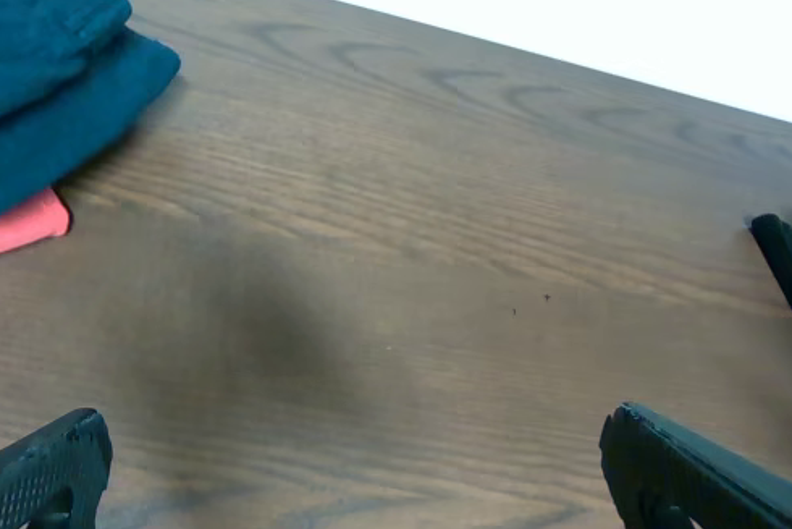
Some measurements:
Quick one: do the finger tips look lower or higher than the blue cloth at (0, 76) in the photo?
Lower

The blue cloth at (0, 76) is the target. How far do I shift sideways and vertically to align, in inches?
8.0 inches left / 1.2 inches up

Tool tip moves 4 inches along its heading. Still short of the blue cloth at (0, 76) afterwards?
Yes

